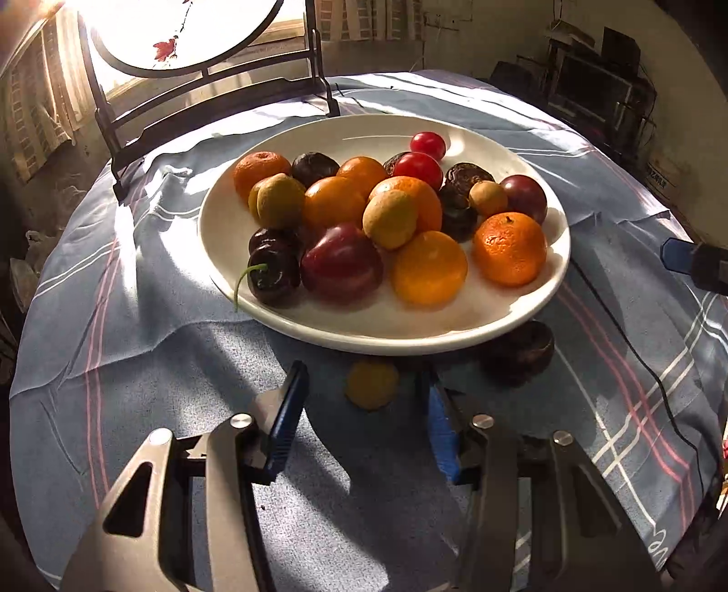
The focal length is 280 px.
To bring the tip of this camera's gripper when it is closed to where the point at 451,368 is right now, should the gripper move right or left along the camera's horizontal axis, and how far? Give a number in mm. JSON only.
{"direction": "right", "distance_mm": 44}

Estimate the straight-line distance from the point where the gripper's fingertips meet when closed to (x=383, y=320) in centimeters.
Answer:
2.8

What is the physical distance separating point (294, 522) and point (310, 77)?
0.526 m

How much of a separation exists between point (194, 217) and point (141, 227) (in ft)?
0.171

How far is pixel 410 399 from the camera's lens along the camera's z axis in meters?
0.123

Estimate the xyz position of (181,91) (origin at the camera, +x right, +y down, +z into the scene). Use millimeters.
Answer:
(-265, -305, 260)

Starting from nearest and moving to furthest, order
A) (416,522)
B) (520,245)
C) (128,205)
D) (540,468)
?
(540,468) < (416,522) < (520,245) < (128,205)

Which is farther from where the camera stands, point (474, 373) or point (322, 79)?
point (322, 79)

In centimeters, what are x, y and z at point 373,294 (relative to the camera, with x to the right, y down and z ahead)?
(0.6, -0.2, 14.6)

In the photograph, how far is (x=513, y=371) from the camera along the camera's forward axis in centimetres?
10.5

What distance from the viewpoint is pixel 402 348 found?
0.102 meters

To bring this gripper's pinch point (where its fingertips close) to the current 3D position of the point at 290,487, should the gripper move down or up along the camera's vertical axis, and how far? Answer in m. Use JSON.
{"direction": "down", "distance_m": 0.048}

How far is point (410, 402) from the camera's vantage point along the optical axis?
122mm

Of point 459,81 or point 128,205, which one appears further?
point 459,81

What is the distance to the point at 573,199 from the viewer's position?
0.195m

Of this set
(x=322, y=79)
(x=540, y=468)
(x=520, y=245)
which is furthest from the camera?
(x=322, y=79)

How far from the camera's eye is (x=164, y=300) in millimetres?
141

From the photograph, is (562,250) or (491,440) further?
(562,250)

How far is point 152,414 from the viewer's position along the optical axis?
11.5cm

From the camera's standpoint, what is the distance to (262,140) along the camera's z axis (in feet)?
1.034

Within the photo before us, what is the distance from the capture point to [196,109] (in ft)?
0.978

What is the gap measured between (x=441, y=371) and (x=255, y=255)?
0.345 ft

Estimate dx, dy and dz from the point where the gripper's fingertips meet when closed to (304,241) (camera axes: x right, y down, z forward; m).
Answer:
(-0.029, -0.065, 0.011)

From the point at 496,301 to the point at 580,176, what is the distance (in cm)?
29.5

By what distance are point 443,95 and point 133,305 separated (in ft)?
1.929

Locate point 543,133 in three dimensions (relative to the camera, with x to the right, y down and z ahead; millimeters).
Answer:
(305, -278, 333)

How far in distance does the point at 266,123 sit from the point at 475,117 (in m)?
0.334
